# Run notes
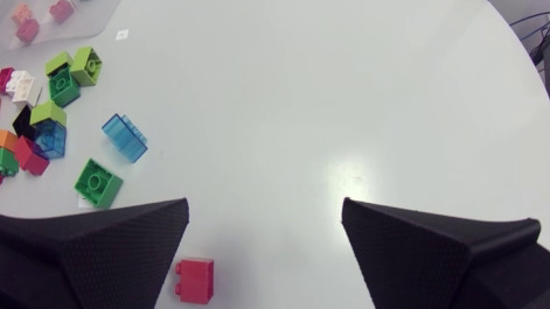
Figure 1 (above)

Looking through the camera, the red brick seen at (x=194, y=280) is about 16.2 centimeters away.
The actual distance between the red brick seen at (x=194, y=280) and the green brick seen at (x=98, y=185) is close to 11.0 centimeters.
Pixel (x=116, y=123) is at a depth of 19.2 centimeters.
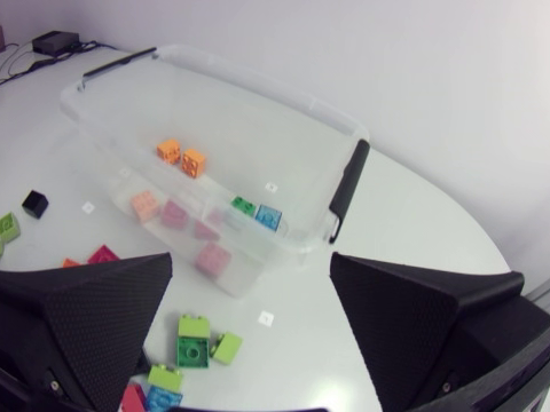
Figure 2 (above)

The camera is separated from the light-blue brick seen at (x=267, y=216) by 34.7 centimeters.
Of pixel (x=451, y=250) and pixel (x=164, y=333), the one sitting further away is pixel (x=451, y=250).
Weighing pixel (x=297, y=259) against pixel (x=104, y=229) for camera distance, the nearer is pixel (x=297, y=259).
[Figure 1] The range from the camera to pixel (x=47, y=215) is 18.6 centimeters.
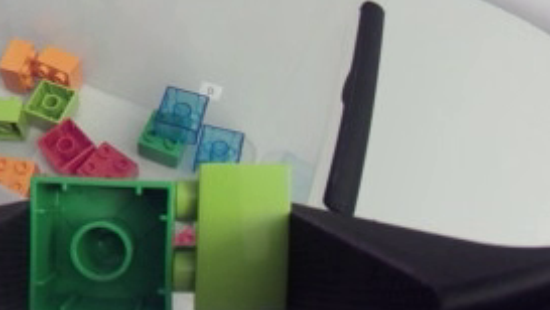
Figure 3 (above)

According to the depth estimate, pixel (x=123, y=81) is 33.5 centimeters from the camera.
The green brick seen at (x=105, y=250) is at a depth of 10.2 centimeters.
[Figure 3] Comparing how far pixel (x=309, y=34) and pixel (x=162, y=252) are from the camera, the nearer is pixel (x=162, y=252).
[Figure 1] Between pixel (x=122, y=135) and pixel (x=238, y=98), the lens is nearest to pixel (x=122, y=135).
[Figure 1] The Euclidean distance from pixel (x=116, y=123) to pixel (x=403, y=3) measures 40.2 centimeters.
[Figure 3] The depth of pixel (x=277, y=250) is 10.3 centimeters.
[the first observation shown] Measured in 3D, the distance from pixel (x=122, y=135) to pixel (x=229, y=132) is 9.3 centimeters.
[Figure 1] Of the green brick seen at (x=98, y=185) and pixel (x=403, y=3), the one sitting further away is pixel (x=403, y=3).
